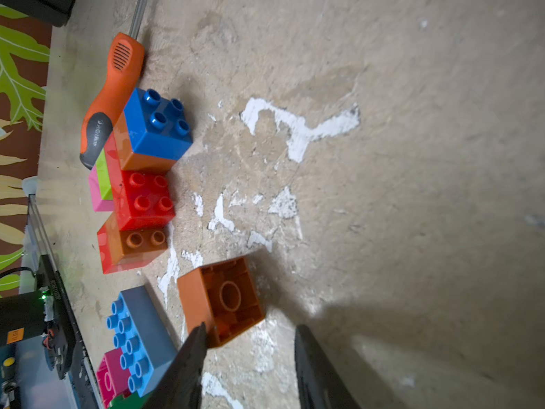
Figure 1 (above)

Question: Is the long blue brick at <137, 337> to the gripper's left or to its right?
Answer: left

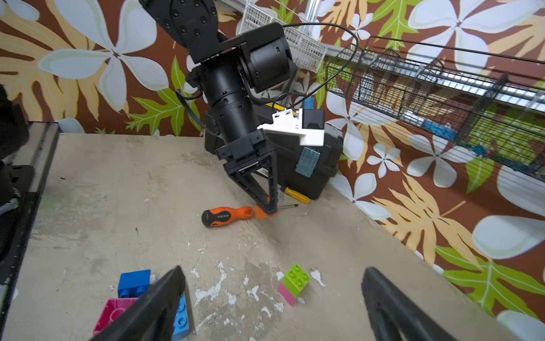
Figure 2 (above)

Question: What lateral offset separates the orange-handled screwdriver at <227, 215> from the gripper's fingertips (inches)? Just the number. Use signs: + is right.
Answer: -3.5

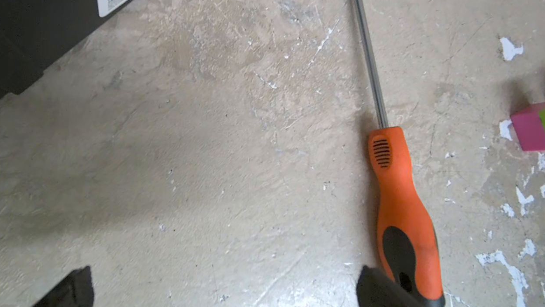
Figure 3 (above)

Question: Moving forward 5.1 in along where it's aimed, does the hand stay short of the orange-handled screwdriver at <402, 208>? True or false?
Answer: false

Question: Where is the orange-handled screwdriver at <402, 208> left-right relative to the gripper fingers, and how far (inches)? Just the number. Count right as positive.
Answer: 4.3

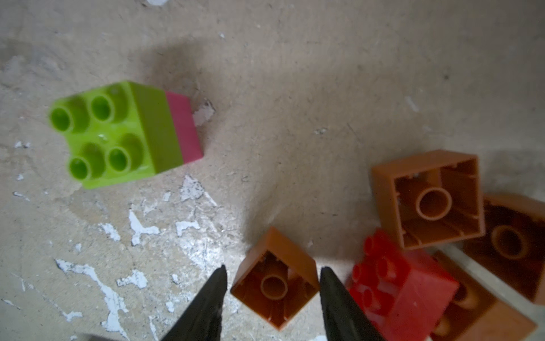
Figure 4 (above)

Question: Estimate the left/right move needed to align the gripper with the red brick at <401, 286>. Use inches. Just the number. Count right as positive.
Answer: 2.0

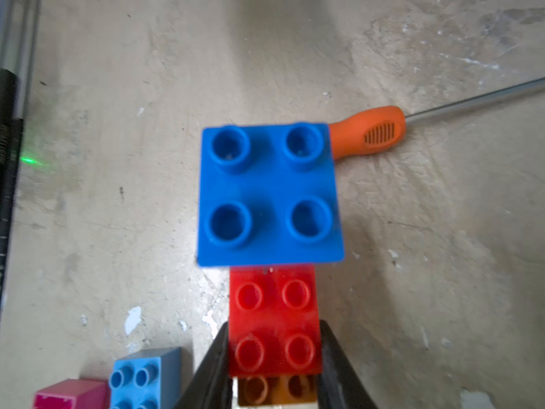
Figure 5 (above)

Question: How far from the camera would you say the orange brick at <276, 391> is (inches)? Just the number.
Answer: 3.0

